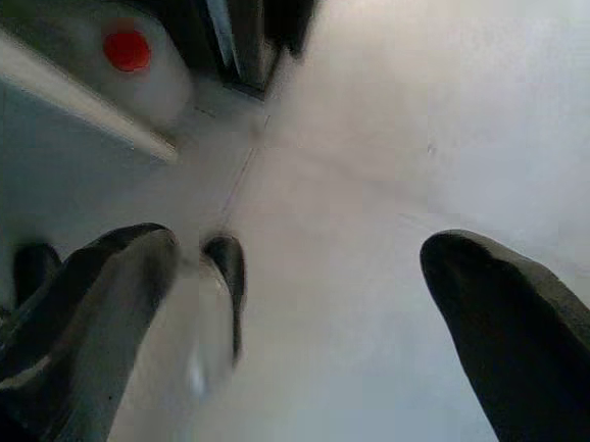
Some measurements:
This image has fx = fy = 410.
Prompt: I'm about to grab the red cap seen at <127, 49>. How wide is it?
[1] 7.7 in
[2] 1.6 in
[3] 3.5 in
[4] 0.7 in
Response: [2] 1.6 in

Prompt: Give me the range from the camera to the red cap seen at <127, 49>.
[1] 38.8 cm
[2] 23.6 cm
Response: [1] 38.8 cm

